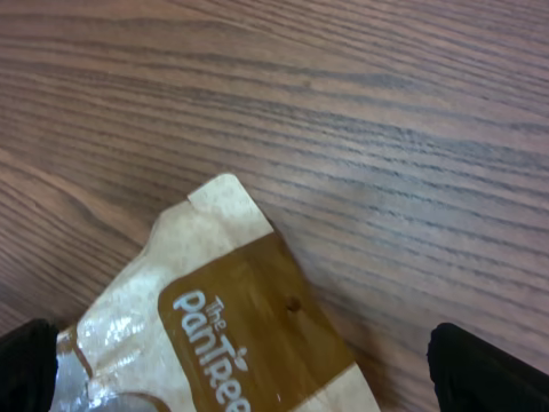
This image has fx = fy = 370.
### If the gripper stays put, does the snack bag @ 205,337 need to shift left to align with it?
no

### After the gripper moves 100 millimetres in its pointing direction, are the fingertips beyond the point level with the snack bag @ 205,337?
yes

